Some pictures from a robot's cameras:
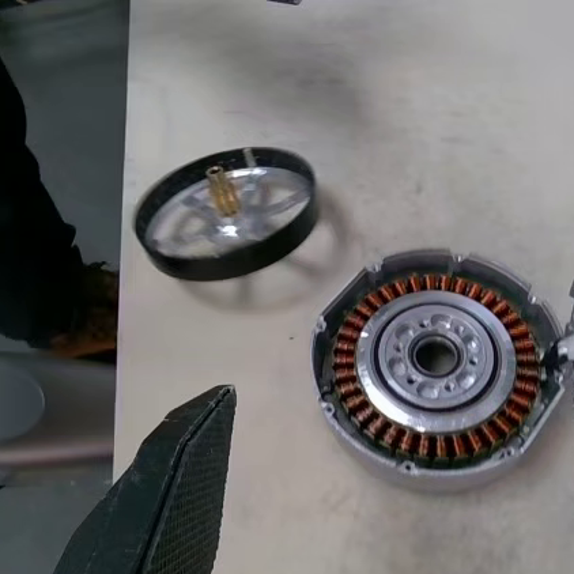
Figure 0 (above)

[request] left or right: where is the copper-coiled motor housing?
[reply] right
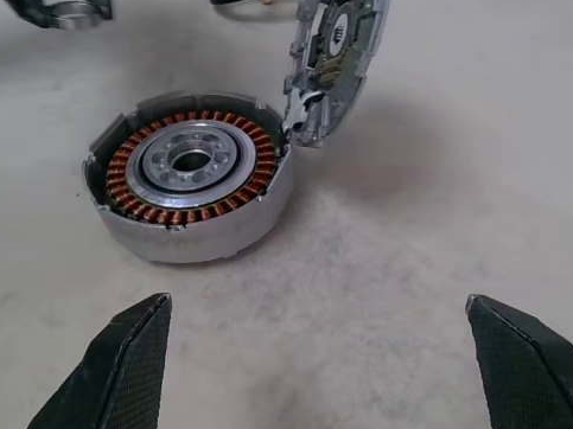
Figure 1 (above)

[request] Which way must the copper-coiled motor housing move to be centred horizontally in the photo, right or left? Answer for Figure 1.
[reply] right
